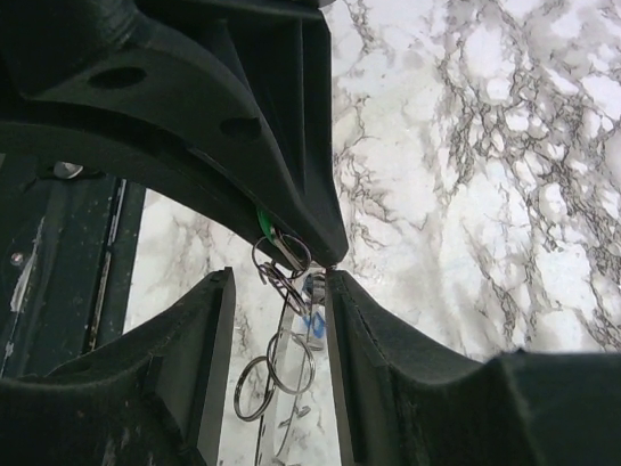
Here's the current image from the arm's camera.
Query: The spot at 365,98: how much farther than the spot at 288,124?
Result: ~32.9 centimetres
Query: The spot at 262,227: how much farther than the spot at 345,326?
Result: ~3.2 centimetres
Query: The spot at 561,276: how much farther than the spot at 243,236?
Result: ~22.3 centimetres
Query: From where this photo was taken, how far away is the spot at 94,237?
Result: ~40.1 centimetres
